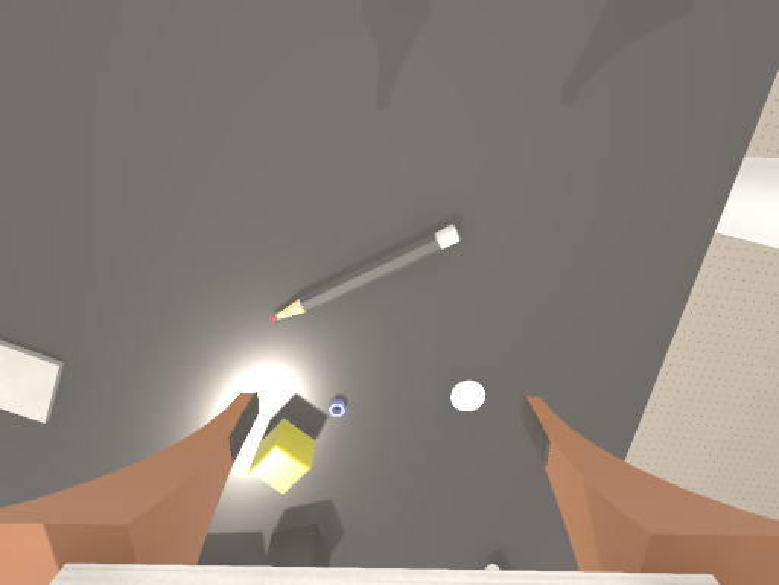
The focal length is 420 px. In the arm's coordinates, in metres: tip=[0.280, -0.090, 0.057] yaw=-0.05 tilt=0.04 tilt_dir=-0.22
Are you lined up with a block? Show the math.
Block: at (283, 456)
Going straight down, the gripper lands at: (382, 283)
Error right in the image ≈ -0.060 m
Error up in the image ≈ -0.101 m
Image right, in the arm's axes = (cos(yaw), sin(yaw)) = (cos(-0.05), sin(-0.05)) = (0.999, -0.050)
Image up, in the arm's axes = (-sin(yaw), cos(yaw)) = (0.050, 0.999)
Move = error right × image right + error up × image up = -0.060 × (0.999, -0.050) + (-0.101) × (0.050, 0.999) = (-0.065, -0.098) m
Goal = tip + move = (0.280, -0.090) + (-0.065, -0.098) = (0.215, -0.188) m
Length of the move = √((-0.065)² + (-0.098)²) = 0.118 m
Lined up (within 0.02 m)? 0.118 ≥ 0.02, so no
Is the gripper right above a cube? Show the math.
Cube: at (297, 549)
Going straight down, the gripper lands at: (382, 283)
Error right in the image ≈ -0.060 m
Error up in the image ≈ -0.189 m
Image right, in the arm's axes = (cos(yaw), sin(yaw)) = (cos(-0.05), sin(-0.05)) = (0.999, -0.050)
Image up, in the arm's axes = (-sin(yaw), cos(yaw)) = (0.050, 0.999)
Move = error right × image right + error up × image up = -0.060 × (0.999, -0.050) + (-0.189) × (0.050, 0.999) = (-0.069, -0.186) m
Goal = tip + move = (0.280, -0.090) + (-0.069, -0.186) = (0.211, -0.276) m
Length of the move = √((-0.069)² + (-0.186)²) = 0.198 m
Lined up (within 0.02 m)? 0.198 ≥ 0.02, so no
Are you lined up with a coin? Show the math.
Coin: at (467, 395)
Going straight down, the gripper lands at: (382, 283)
Error right in the image ≈ 0.056 m
Error up in the image ≈ -0.076 m
Image right, in the arm's axes = (cos(yaw), sin(yaw)) = (cos(-0.05), sin(-0.05)) = (0.999, -0.050)
Image up, in the arm's axes = (-sin(yaw), cos(yaw)) = (0.050, 0.999)
Move = error right × image right + error up × image up = 0.056 × (0.999, -0.050) + (-0.076) × (0.050, 0.999) = (0.052, -0.079) m
Goal = tip + move = (0.280, -0.090) + (0.052, -0.079) = (0.332, -0.169) m
Length of the move = √(0.052² + (-0.079)²) = 0.095 m
Lined up (within 0.02 m)? 0.095 ≥ 0.02, so no
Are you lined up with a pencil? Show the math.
Pencil: at (372, 271)
Going straight down, the gripper lands at: (382, 283)
Error right in the image ≈ -0.006 m
Error up in the image ≈ 0.010 m
Image right, in the arm's axes = (cos(yaw), sin(yaw)) = (cos(-0.05), sin(-0.05)) = (0.999, -0.050)
Image up, in the arm's axes = (-sin(yaw), cos(yaw)) = (0.050, 0.999)
Move = error right × image right + error up × image up = -0.006 × (0.999, -0.050) + 0.010 × (0.050, 0.999) = (-0.005, 0.010) m
Goal = tip + move = (0.280, -0.090) + (-0.005, 0.010) = (0.275, -0.080) m
Length of the move = √((-0.005)² + 0.010²) = 0.011 m
Lined up (within 0.02 m)? 0.011 < 0.02, so yes
